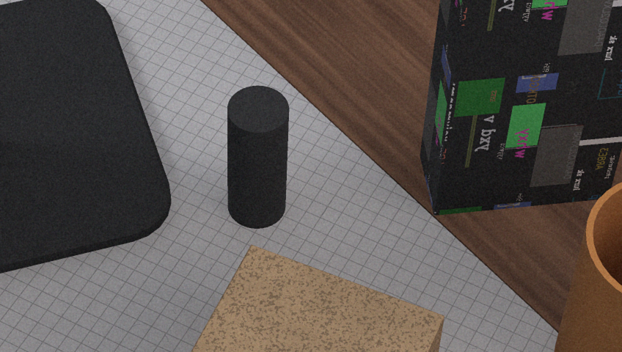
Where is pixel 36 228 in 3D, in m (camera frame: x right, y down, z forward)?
(-0.134, 0.026, 0.869)

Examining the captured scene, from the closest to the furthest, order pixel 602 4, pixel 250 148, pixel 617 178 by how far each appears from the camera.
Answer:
pixel 602 4
pixel 250 148
pixel 617 178

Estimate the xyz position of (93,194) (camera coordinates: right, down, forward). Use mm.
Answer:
(-108, 9, 883)

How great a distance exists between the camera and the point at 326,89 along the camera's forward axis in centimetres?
94.3

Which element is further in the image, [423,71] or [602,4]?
[423,71]

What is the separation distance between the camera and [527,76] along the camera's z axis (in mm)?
818

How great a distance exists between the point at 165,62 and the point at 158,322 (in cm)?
16.6

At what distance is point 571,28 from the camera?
0.80 meters

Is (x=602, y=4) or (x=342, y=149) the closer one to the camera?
(x=602, y=4)

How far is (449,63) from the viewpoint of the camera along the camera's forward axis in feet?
2.68

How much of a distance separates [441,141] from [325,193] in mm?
78

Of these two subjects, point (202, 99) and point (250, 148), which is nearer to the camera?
point (250, 148)

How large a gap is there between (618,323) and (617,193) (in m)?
0.06

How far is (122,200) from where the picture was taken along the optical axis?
2.892ft

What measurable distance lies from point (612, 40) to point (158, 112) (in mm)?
250

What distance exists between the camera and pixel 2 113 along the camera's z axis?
91.4 cm

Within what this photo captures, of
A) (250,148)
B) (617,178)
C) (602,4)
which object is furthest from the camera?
(617,178)

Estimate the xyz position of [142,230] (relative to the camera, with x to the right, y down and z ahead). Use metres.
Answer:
(-0.082, 0.027, 0.873)

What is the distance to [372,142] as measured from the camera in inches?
36.27

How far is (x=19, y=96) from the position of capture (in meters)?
0.92

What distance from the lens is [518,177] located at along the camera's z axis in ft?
2.88

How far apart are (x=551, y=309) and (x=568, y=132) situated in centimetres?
8.6

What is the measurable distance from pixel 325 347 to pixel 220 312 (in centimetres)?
5.0
